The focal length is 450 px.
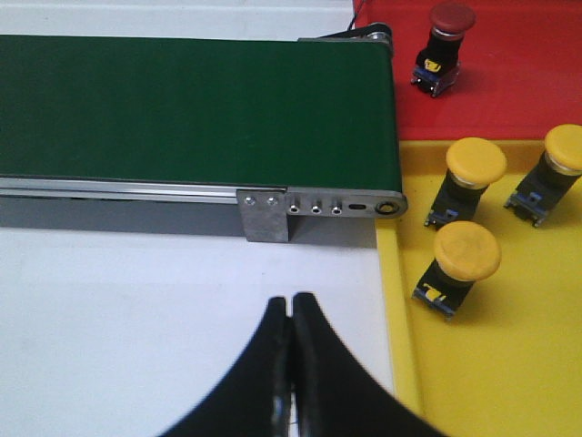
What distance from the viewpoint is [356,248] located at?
13.89 inches

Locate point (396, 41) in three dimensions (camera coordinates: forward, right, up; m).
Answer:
(0.475, 0.114, 0.175)

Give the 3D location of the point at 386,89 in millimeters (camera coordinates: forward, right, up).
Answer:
(344, 75, 90)

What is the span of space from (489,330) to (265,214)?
6.84 inches

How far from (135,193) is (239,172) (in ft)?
0.241

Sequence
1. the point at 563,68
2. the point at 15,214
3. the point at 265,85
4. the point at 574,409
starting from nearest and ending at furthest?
1. the point at 574,409
2. the point at 265,85
3. the point at 15,214
4. the point at 563,68

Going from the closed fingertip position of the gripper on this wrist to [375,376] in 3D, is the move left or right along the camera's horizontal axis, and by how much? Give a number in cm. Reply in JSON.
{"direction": "right", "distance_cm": 5.5}

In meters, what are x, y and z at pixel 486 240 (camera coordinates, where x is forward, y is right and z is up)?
(0.264, 0.116, -0.019)

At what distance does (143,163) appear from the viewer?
1.019ft

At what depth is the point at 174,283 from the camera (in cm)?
34.0

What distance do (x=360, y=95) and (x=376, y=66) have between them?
0.111 feet

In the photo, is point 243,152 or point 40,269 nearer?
point 243,152

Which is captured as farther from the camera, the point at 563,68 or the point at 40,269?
the point at 563,68

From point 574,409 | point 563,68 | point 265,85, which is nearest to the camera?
point 574,409

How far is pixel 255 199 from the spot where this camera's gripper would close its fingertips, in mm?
195

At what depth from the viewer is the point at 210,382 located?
11.86 inches

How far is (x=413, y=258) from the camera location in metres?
0.343

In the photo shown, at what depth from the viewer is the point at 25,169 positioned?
1.018 ft

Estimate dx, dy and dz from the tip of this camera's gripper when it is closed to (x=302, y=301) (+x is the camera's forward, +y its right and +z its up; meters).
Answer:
(-0.008, 0.000, 0.009)

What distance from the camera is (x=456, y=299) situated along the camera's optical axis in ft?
0.939

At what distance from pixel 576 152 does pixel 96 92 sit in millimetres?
345

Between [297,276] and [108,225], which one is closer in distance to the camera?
[297,276]

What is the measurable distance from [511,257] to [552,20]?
0.991ft

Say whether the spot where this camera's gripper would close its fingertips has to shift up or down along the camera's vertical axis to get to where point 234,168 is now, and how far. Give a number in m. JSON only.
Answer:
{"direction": "up", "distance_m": 0.059}

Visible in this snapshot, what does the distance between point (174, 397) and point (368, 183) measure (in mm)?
191

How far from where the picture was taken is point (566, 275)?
0.329m

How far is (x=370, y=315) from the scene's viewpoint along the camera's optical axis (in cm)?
32.3
